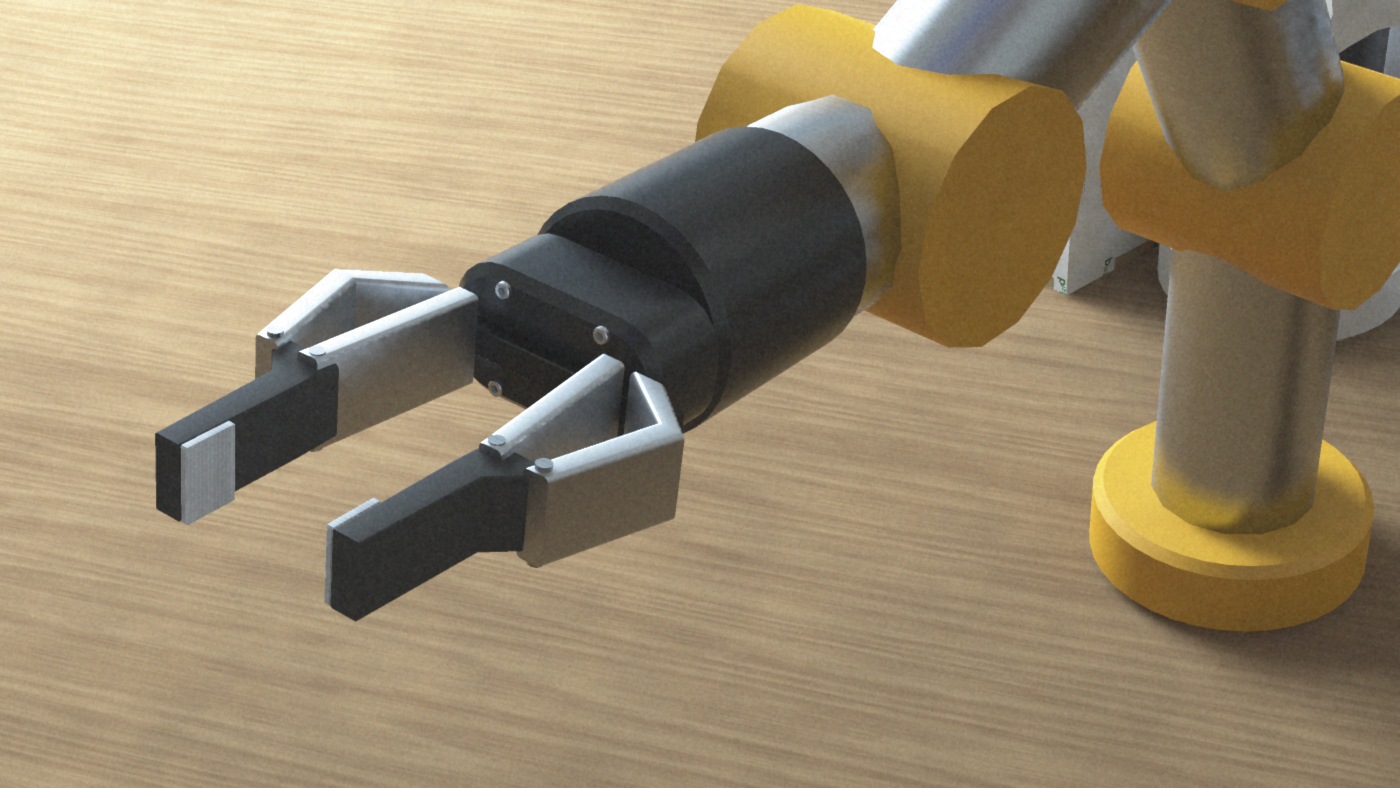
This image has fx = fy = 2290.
Between the spot at (644,153) and the spot at (1153,396), the greater distance from the camera belongs to the spot at (644,153).
The real-world distance between the spot at (1256,353) and the spot at (1153,396) is approximately 20 cm.
The Euclidean distance from the spot at (1375,308) to the spot at (655,570) measures 39 cm.
